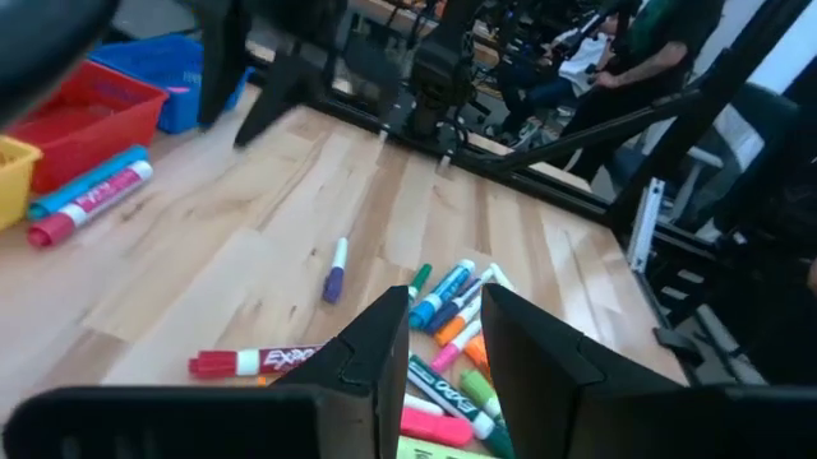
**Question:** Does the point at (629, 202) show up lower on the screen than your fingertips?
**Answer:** No.

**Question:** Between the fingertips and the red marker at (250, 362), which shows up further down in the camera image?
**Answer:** The red marker at (250, 362) is further down in the camera image.

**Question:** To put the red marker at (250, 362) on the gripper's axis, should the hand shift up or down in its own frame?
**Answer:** It's down.

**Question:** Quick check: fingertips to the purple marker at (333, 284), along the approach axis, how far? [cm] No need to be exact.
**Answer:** Something like 23cm.

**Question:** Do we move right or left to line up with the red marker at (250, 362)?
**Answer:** Left for the red marker at (250, 362).

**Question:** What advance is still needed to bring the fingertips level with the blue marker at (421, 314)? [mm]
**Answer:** 218mm or so.

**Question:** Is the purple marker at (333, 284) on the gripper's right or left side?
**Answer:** Left, I think.

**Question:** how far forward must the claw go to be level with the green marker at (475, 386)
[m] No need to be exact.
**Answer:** 0.17m.

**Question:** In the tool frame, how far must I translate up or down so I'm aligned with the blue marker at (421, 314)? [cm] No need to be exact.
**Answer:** You'd move 13cm down.

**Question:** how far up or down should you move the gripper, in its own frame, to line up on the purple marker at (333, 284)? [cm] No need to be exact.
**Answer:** You'd move 11cm down.

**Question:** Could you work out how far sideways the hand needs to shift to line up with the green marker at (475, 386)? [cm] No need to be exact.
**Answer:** Something like 4cm to the right.

